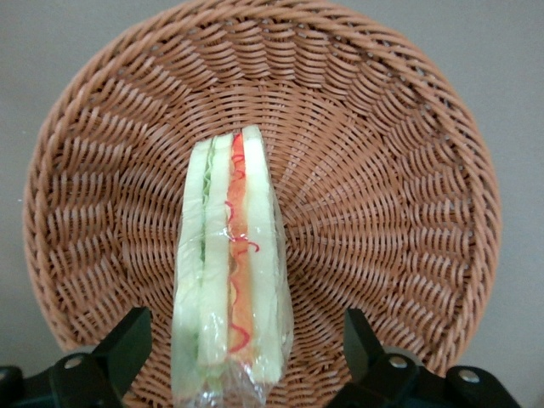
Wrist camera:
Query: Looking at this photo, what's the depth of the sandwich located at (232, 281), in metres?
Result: 0.151m or so.
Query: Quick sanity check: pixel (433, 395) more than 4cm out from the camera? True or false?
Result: true
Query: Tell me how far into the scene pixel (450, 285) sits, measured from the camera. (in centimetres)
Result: Approximately 21.1cm.
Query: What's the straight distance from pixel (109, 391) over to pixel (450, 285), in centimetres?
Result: It comes to 20.1cm.
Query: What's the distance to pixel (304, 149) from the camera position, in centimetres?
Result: Approximately 23.1cm.
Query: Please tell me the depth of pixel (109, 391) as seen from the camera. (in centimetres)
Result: It's 8.5cm away.
